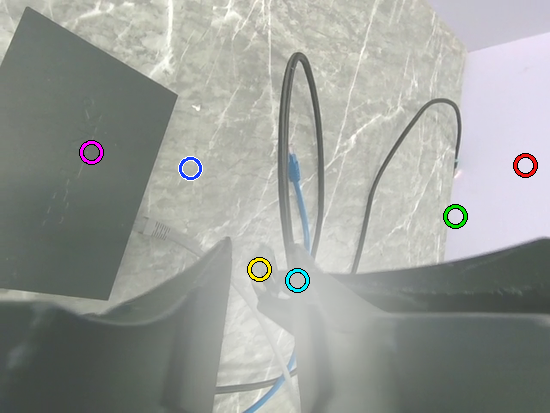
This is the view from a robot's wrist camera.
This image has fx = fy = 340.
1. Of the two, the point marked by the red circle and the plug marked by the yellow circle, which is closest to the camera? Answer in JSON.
{"answer": "plug marked by the yellow circle"}
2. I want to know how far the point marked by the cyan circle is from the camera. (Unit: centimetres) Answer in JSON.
{"answer_cm": 10.0}
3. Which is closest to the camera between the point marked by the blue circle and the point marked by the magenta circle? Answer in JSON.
{"answer": "point marked by the magenta circle"}
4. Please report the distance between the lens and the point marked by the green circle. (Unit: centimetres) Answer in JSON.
{"answer_cm": 71.2}
